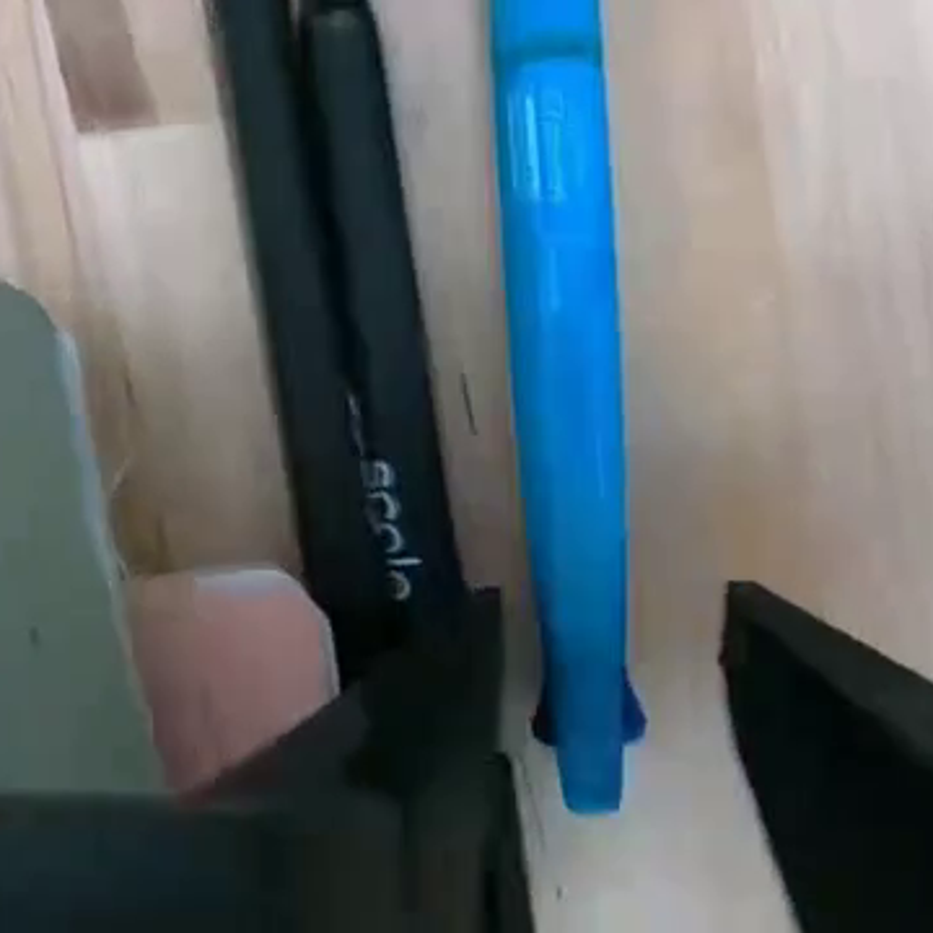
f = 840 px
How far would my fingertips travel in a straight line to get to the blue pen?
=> 3.1 cm
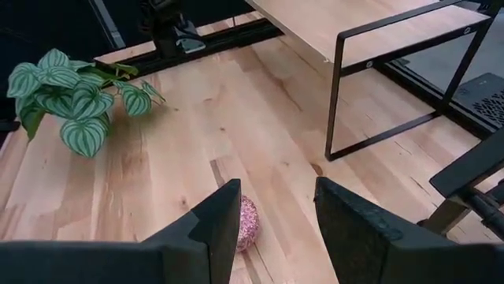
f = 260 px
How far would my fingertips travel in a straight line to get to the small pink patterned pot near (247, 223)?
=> 17.7 cm
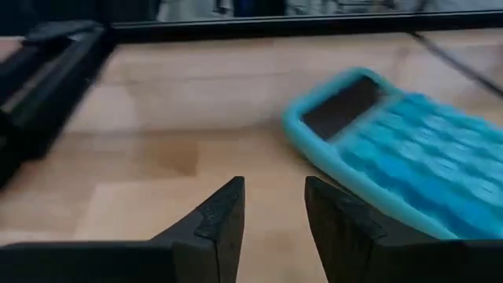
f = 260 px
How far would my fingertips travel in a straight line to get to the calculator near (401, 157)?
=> 9.5 cm
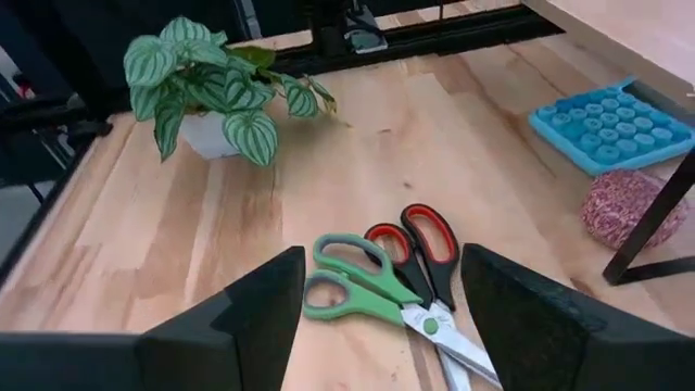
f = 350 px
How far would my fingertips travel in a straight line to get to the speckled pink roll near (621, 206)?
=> 24.4 cm
